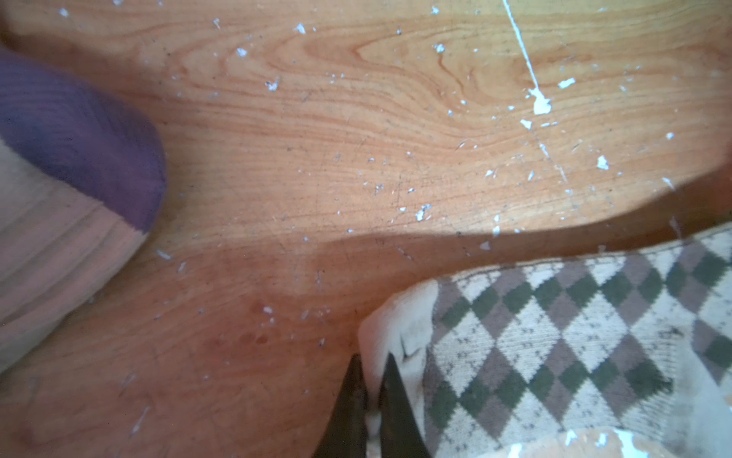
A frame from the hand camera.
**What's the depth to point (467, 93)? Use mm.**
Roughly 122 millimetres

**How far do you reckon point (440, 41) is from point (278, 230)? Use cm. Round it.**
Roughly 11 centimetres

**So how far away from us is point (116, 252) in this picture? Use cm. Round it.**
Roughly 8 centimetres

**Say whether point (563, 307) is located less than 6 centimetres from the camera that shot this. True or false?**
False

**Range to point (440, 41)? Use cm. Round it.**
Roughly 12 centimetres

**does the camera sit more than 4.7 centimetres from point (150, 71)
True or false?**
True

